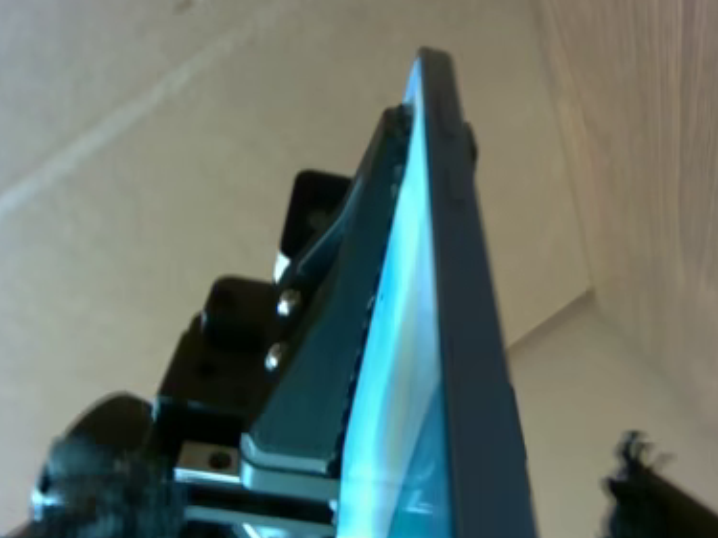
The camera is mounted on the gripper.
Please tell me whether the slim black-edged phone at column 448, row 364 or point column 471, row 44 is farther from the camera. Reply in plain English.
Point column 471, row 44.
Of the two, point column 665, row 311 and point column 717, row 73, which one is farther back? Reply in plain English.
Point column 665, row 311 is the farther one.
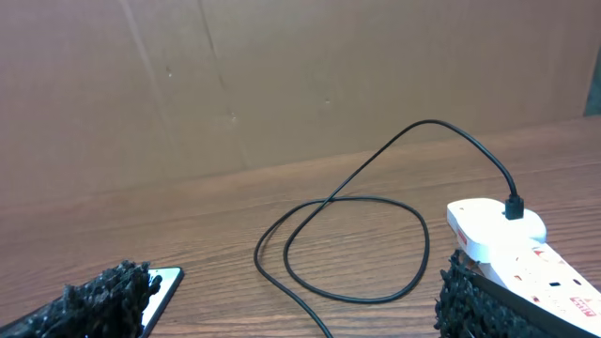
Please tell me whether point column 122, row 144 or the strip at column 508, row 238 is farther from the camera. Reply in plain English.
Point column 122, row 144.
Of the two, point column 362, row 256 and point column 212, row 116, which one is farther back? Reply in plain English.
Point column 212, row 116 is the farther one.
